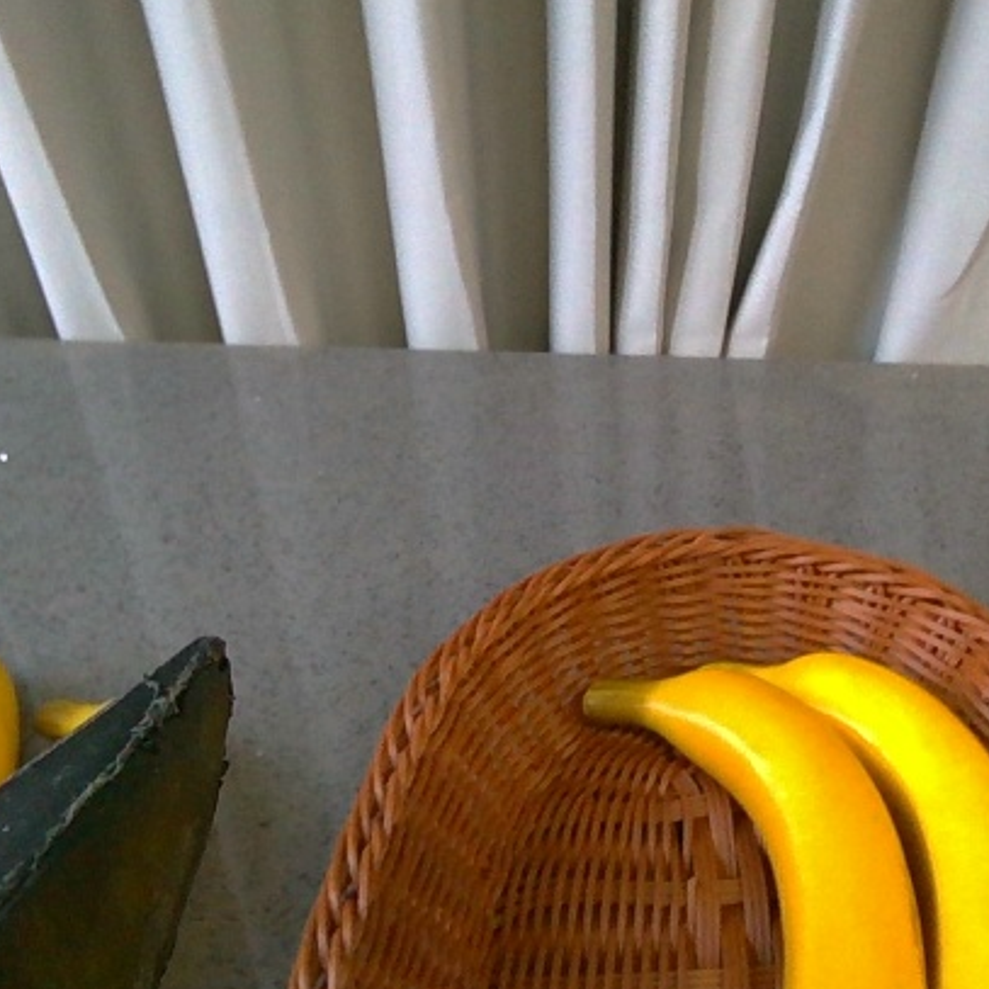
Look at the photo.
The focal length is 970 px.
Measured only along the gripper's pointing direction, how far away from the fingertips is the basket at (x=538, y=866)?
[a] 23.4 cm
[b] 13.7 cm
b
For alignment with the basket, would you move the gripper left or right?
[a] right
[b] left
b
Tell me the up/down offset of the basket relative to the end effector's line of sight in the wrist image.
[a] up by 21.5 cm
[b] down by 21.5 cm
b
